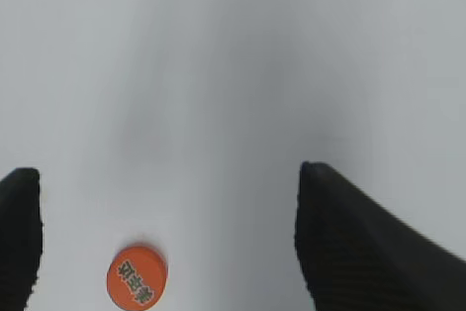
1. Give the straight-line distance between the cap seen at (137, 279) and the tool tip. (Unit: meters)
0.136
